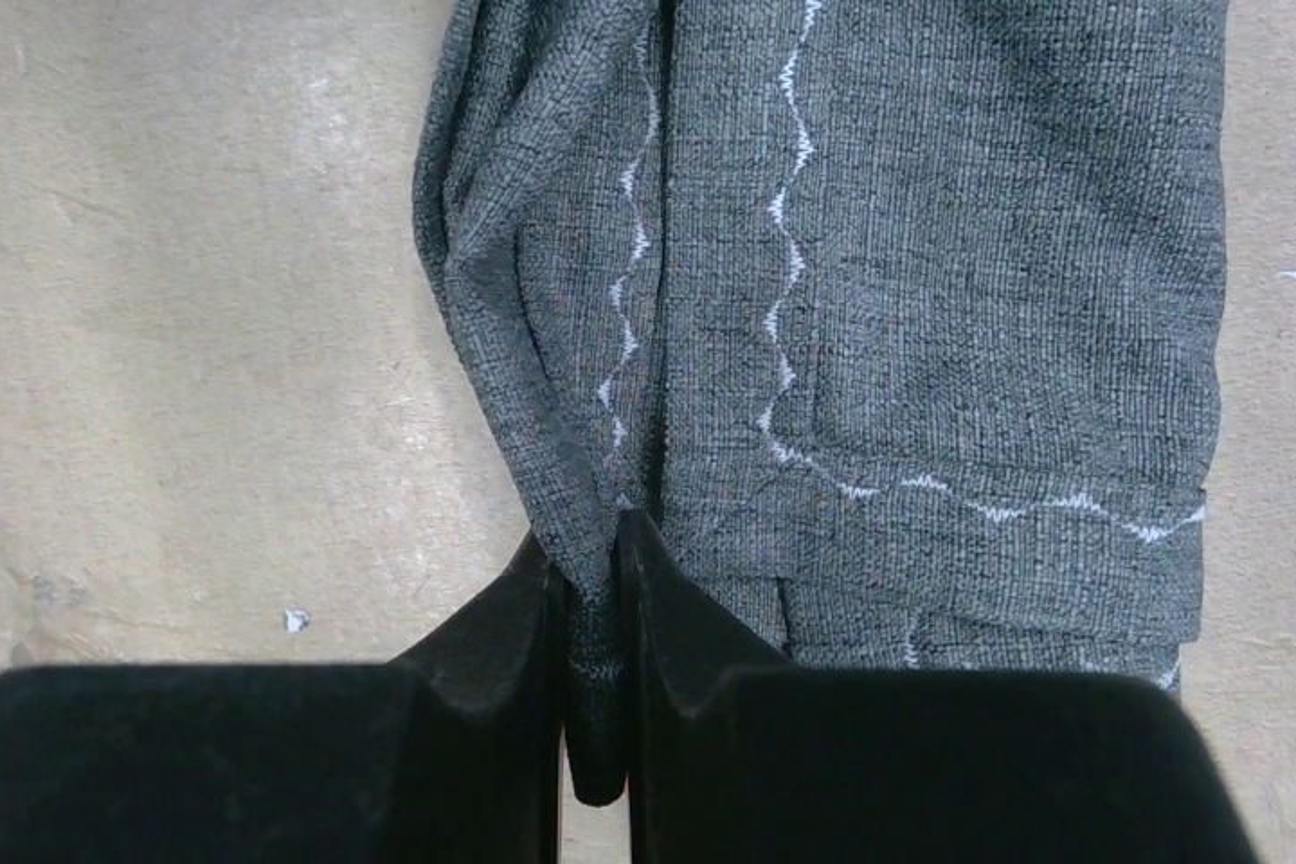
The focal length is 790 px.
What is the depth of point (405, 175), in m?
0.150
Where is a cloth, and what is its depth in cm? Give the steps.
Location: (819, 229)
Opposite edges: (481, 401), (1217, 401)
Apparent size = 1217 - 481 = 736 px
Physical size ≈ 11.9 cm
Depth = focal length · physical size / apparent size = 790 · 11.9 / 736 = 12.8 cm
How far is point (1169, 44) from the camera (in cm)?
11.5
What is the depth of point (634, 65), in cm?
13.6
